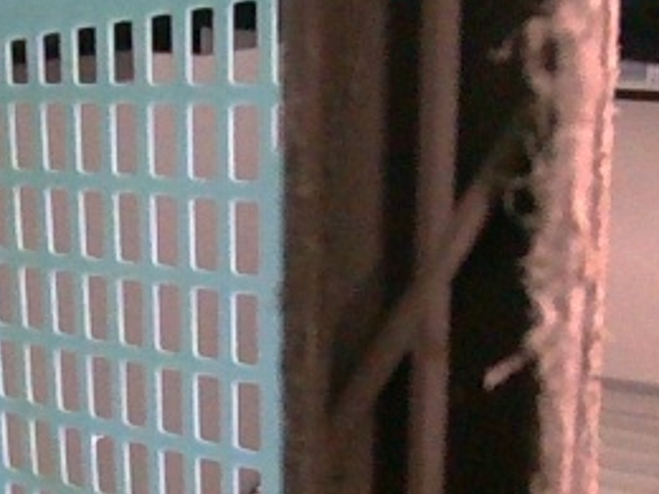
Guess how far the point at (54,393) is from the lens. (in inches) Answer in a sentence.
Along the camera's viewing axis, the point at (54,393) is 14.0 in out.
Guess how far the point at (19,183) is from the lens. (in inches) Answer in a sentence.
Along the camera's viewing axis, the point at (19,183) is 13.9 in out.
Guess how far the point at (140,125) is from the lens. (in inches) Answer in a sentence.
Along the camera's viewing axis, the point at (140,125) is 12.3 in out.
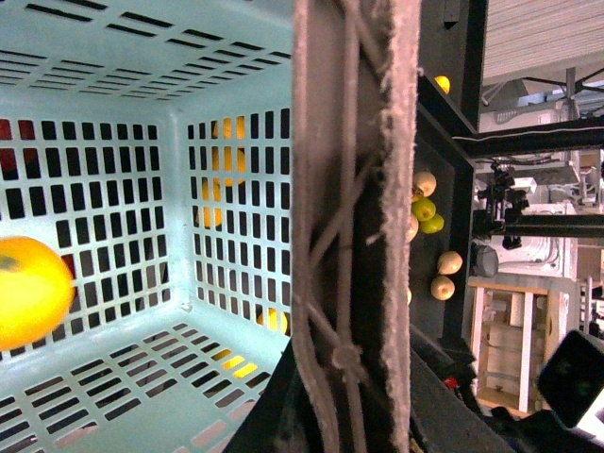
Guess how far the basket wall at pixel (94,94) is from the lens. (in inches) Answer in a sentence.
Along the camera's viewing axis, the basket wall at pixel (94,94) is 10.8 in out.
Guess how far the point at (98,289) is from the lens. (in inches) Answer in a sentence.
Along the camera's viewing axis, the point at (98,289) is 12.4 in out.
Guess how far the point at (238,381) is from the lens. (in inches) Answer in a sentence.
Along the camera's viewing axis, the point at (238,381) is 11.4 in out.
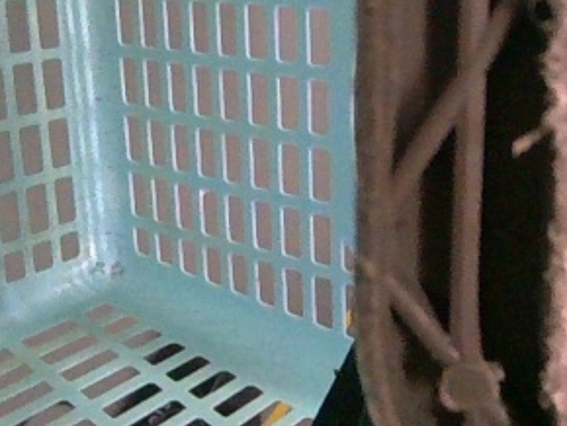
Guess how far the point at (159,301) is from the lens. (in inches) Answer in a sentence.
Along the camera's viewing axis, the point at (159,301) is 15.6 in out.
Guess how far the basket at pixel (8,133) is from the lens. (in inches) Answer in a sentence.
Along the camera's viewing axis, the basket at pixel (8,133) is 14.2 in out.
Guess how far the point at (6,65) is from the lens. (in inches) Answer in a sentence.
Along the camera's viewing axis, the point at (6,65) is 13.8 in out.
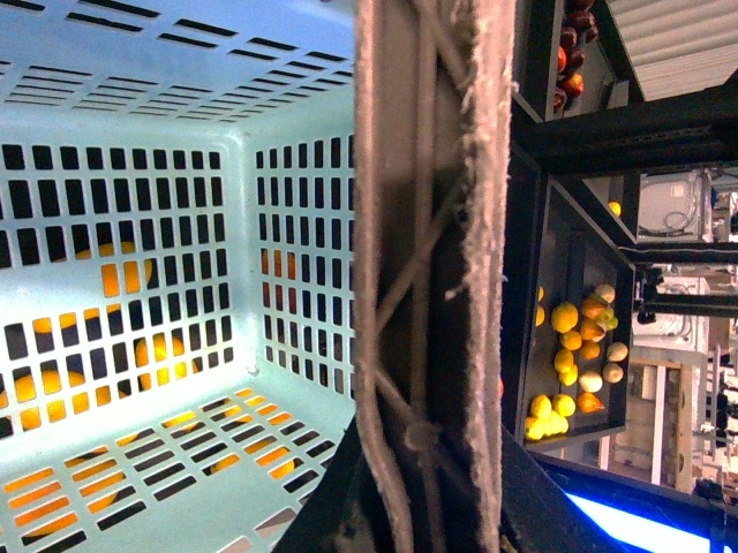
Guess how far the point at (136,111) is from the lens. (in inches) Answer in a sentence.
Along the camera's viewing axis, the point at (136,111) is 11.0 in out.
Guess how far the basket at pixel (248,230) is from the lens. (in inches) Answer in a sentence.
Along the camera's viewing axis, the basket at pixel (248,230) is 14.1 in out.
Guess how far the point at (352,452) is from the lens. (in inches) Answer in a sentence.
Along the camera's viewing axis, the point at (352,452) is 3.3 in out.
